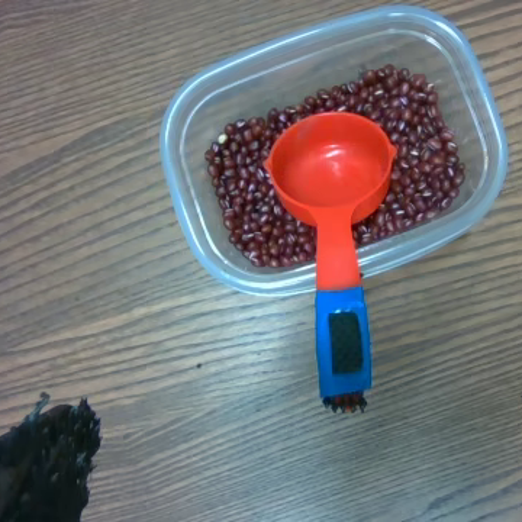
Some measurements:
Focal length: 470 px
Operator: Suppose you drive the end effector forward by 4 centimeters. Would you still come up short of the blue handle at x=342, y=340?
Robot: Yes.
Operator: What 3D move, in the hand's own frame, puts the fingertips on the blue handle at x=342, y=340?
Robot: 0.6 centimeters right, 4.2 centimeters down, 9.5 centimeters forward.
